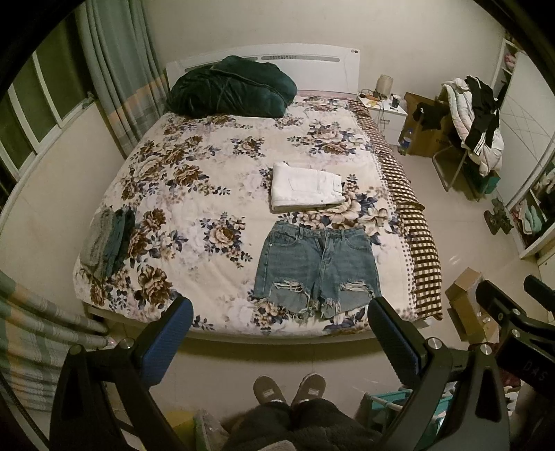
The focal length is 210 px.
Input: distance camera the spot at pixel (230, 140)
Answer in inches.
Output: 48.4
Input: closer to camera: the spot at pixel (225, 107) or the spot at pixel (156, 281)?
Output: spot at pixel (156, 281)
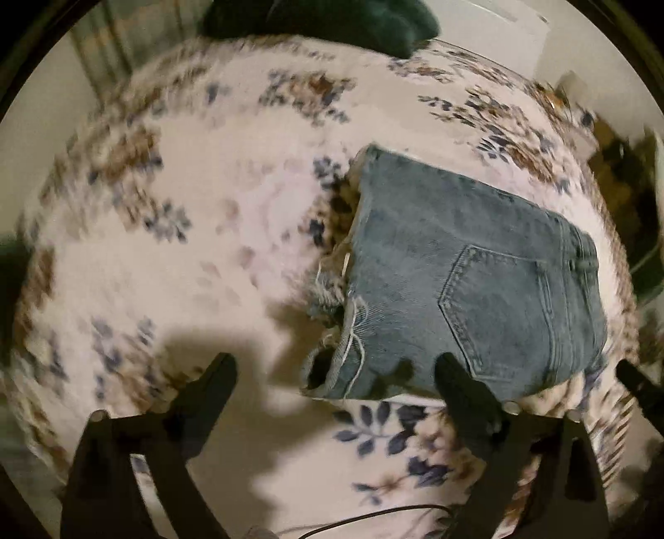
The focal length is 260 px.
Input: distance camera the spot at pixel (293, 63)
Answer in inches.
Output: 15.7
Input: closer to camera: the spot at pixel (181, 274) or the spot at pixel (216, 138)?
Output: spot at pixel (181, 274)
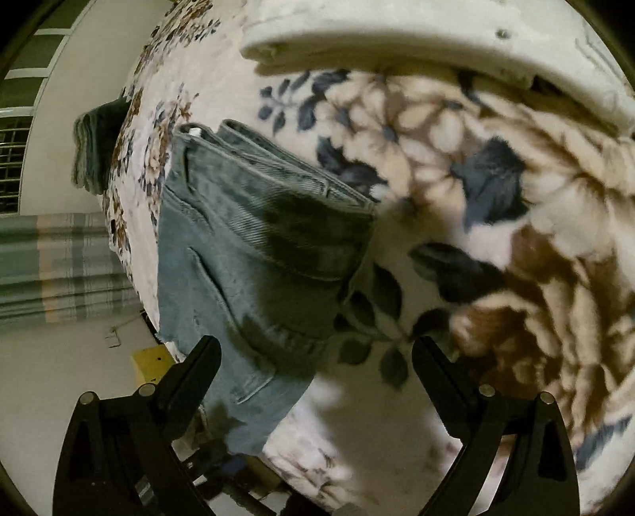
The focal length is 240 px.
Input: distance camera the spot at pixel (189, 230)
Answer in inches.
Output: 7.7
Input: closer to camera: the spot at pixel (469, 143) or the spot at pixel (422, 326)?
Output: spot at pixel (469, 143)
